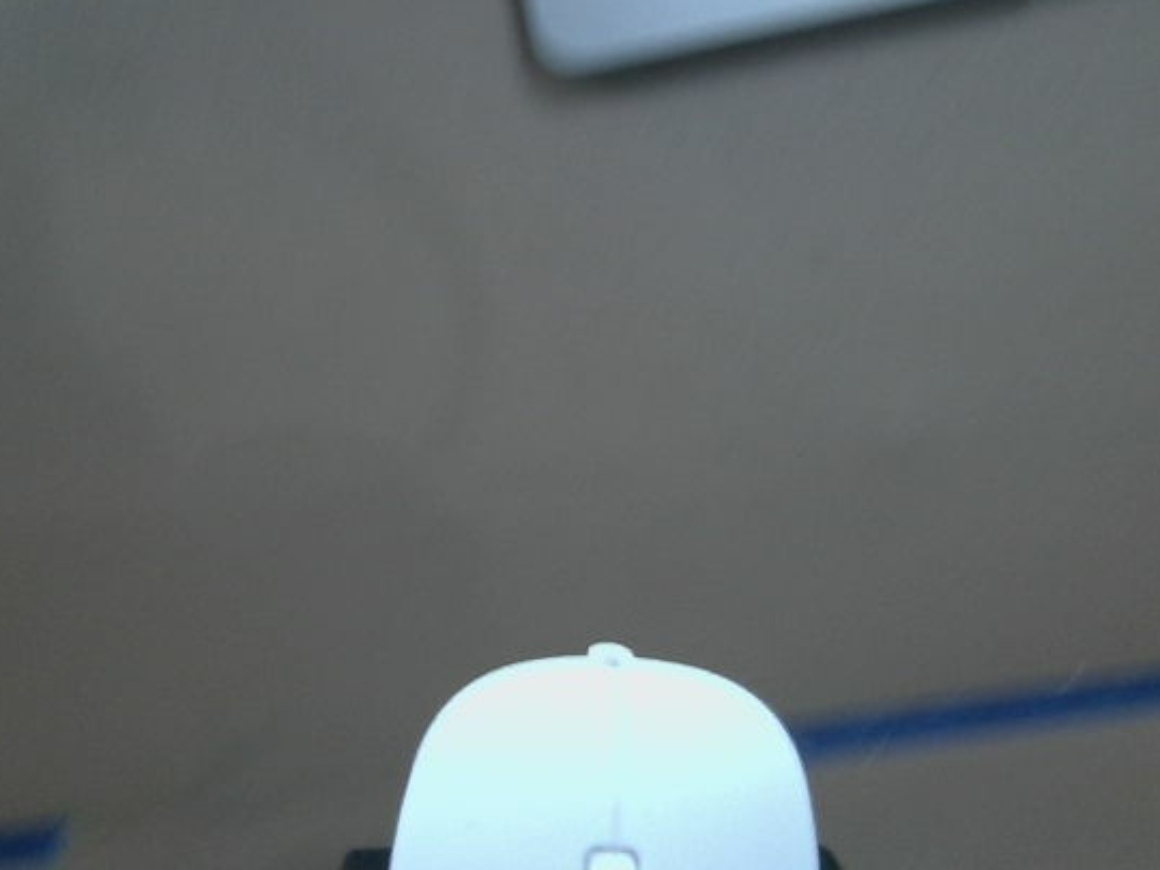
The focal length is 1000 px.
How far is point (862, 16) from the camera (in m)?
0.250
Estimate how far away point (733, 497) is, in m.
0.247
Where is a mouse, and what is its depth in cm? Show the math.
Pixel: (606, 757)
Opposite edges: (417, 756), (798, 756)
Span in the image = 798 - 417 = 381 px
Actual span: about 5.1 cm
Depth = focal length * actual span / span in the image = 1000 * 5.1 / 381 = 13.4 cm
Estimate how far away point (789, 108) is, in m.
0.249
